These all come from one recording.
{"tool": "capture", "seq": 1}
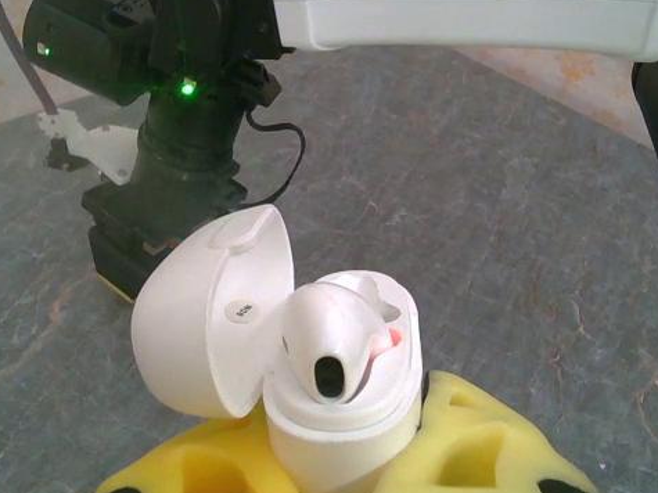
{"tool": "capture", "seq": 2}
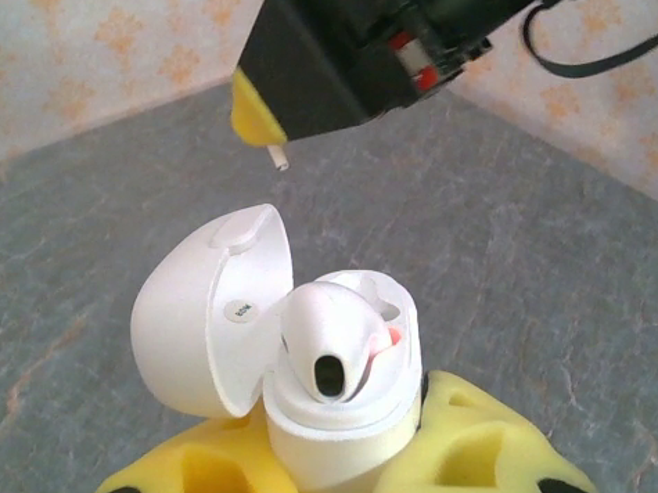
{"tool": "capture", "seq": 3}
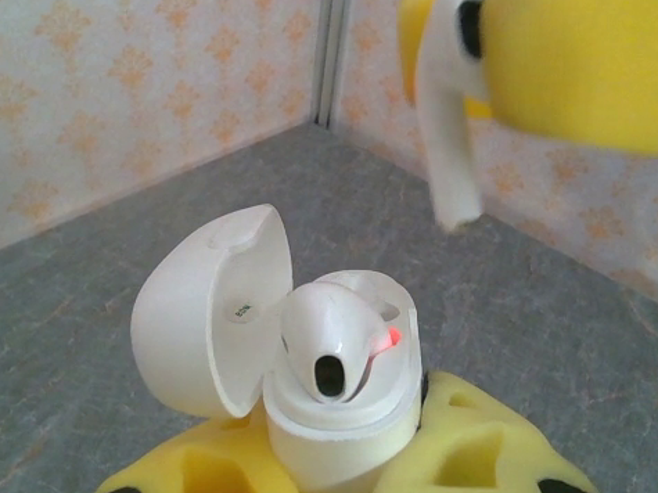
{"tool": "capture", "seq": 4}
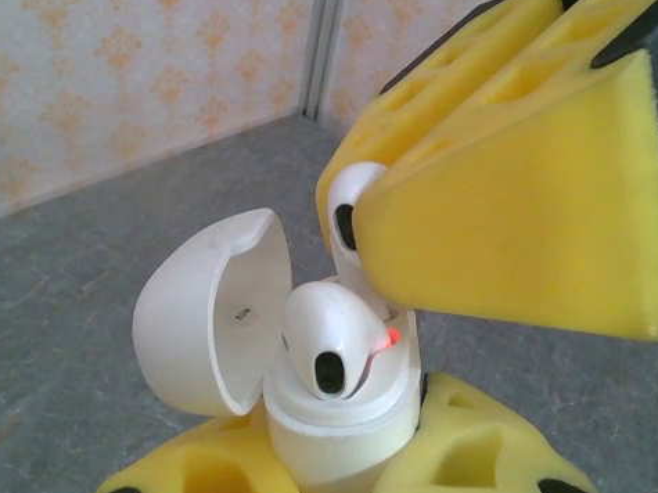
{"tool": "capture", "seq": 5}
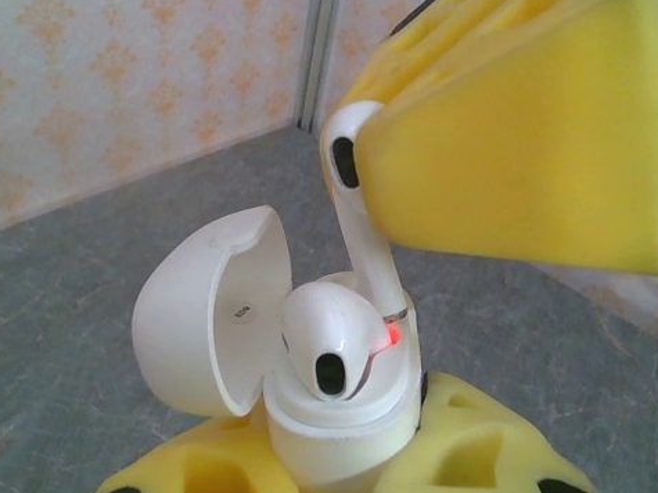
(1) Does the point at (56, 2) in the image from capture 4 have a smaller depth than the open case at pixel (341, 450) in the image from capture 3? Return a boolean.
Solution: false
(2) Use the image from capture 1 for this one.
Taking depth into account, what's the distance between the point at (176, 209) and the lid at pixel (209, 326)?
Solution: about 0.302 m
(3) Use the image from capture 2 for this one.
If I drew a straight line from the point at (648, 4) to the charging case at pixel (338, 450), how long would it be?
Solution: about 0.717 m
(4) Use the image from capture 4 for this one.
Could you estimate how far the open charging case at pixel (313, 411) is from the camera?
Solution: about 0.068 m
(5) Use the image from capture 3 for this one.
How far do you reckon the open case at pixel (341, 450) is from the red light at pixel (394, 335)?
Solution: about 0.018 m
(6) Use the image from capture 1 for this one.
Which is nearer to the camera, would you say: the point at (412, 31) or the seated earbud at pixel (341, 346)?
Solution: the seated earbud at pixel (341, 346)
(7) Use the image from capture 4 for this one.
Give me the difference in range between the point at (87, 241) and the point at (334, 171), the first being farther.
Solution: about 0.514 m
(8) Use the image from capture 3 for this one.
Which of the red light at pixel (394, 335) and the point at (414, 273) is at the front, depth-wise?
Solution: the red light at pixel (394, 335)
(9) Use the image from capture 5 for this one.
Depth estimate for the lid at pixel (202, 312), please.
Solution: about 0.077 m
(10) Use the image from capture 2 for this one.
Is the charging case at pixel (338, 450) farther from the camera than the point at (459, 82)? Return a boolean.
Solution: false
